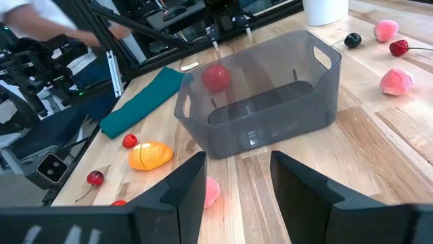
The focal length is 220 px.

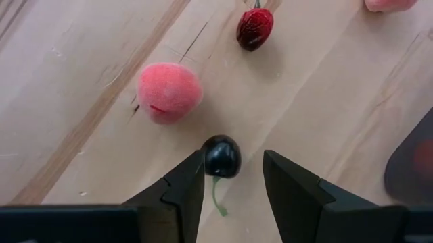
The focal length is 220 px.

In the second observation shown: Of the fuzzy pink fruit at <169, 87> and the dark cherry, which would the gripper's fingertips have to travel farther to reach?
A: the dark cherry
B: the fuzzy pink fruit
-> B: the fuzzy pink fruit
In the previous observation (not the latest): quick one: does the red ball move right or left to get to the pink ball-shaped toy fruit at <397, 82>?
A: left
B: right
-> B: right
